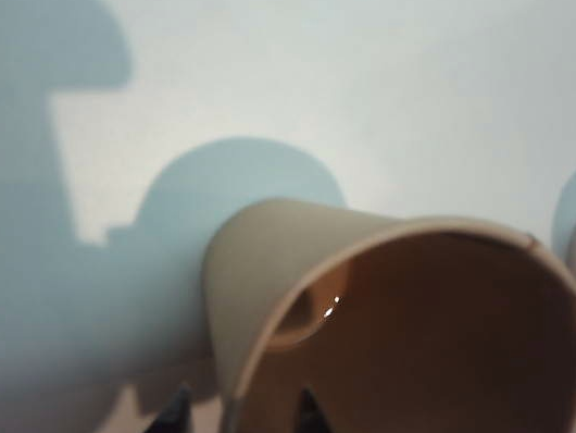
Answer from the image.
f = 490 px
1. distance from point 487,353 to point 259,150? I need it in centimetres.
9.5 centimetres
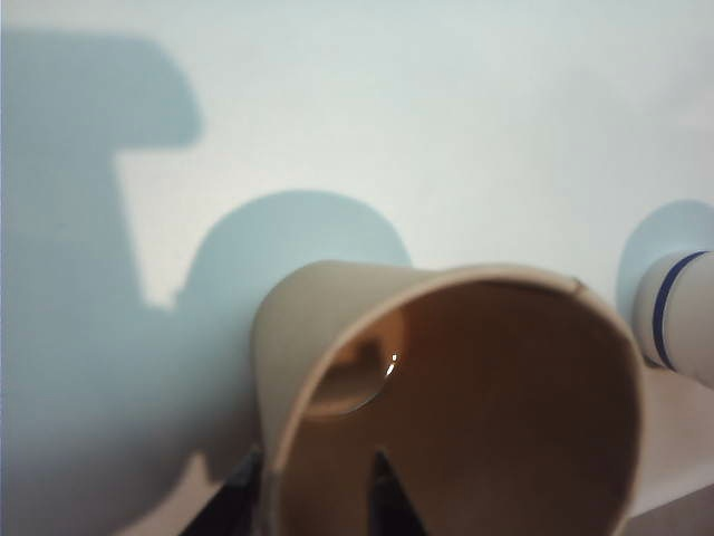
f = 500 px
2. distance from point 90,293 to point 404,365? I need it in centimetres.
10.1 centimetres
